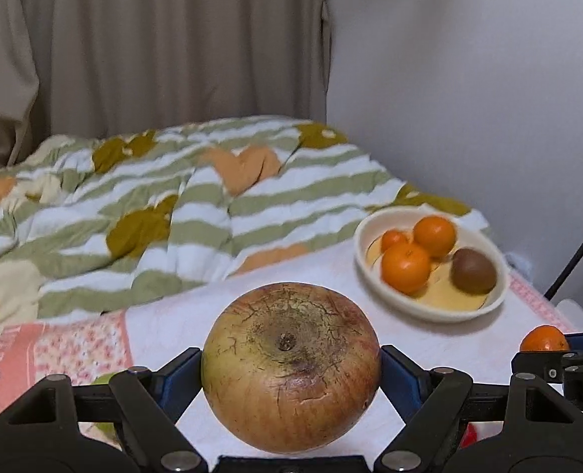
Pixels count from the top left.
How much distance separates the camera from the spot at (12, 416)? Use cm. 6.3 cm.
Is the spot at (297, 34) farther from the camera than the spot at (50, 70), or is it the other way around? The spot at (297, 34).
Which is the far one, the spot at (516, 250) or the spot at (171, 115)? The spot at (171, 115).
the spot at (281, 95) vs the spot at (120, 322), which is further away The spot at (281, 95).
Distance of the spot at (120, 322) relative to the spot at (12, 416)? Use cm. 32.0 cm.
